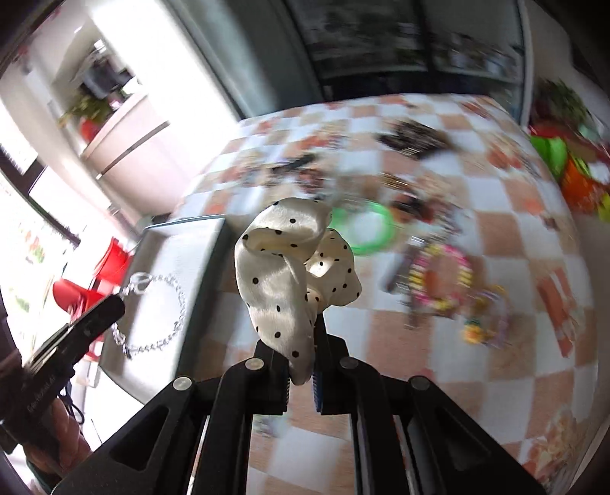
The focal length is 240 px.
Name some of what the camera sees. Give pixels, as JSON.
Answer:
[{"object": "beaded pink-yellow bracelet", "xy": [442, 278]}]

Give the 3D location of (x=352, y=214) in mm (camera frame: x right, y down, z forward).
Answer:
(68, -58, 287)

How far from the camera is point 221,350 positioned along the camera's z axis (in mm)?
254

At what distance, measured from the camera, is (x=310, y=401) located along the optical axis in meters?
0.194

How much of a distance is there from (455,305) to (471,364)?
0.201ft

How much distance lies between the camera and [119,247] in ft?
4.167

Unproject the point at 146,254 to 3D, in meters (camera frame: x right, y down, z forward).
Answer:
(-0.296, -0.010, 0.385)

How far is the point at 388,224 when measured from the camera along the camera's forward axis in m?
0.262

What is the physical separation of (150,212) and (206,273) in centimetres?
165.1

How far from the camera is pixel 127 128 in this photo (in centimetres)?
80.3

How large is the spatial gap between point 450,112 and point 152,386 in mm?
705

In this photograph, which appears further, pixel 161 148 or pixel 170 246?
pixel 161 148

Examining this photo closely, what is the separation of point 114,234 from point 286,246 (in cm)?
198.9

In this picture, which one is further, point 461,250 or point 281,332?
point 461,250

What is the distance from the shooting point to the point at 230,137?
555mm

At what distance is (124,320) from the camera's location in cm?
32.6

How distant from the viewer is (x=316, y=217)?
97 mm

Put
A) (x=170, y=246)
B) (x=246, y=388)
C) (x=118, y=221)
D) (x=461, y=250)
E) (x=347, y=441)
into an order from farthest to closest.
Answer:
(x=118, y=221)
(x=170, y=246)
(x=461, y=250)
(x=347, y=441)
(x=246, y=388)
